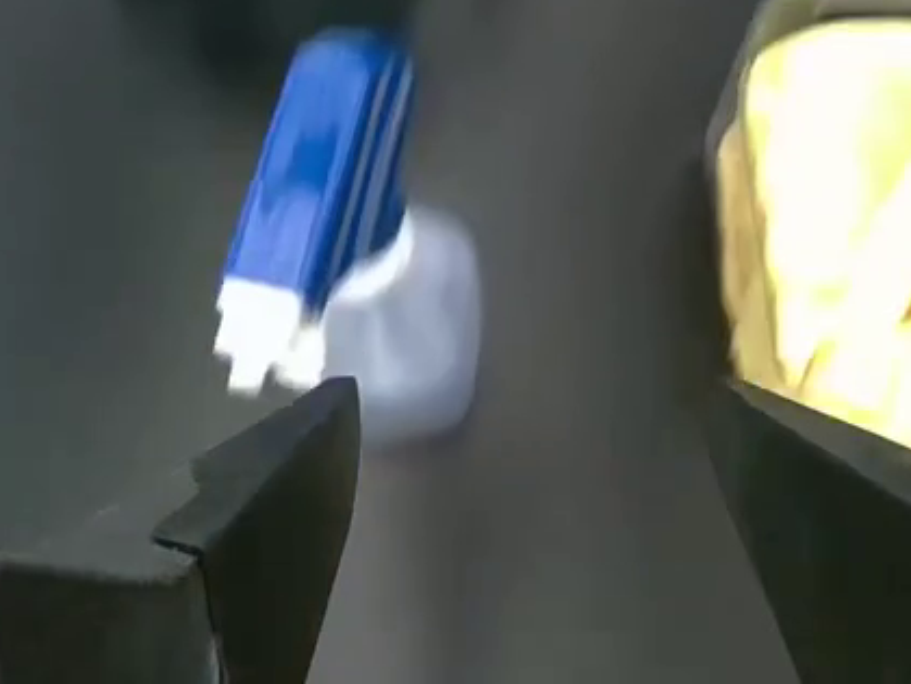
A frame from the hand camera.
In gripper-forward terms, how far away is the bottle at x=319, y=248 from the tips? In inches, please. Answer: About 1.8 inches along the axis.
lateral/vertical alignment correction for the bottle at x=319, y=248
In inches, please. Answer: 1.7 inches left and 0.6 inches up to line up with the bottle at x=319, y=248.
